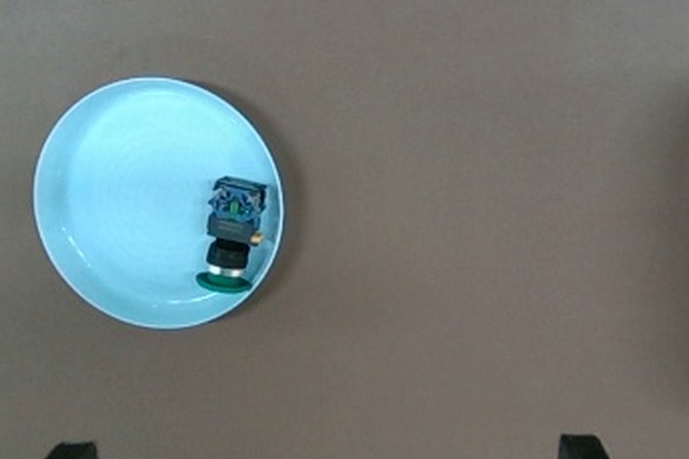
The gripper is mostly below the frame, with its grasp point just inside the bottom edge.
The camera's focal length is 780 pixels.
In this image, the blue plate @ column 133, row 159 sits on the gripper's left.
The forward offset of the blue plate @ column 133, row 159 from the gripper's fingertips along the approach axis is 0.411 m.
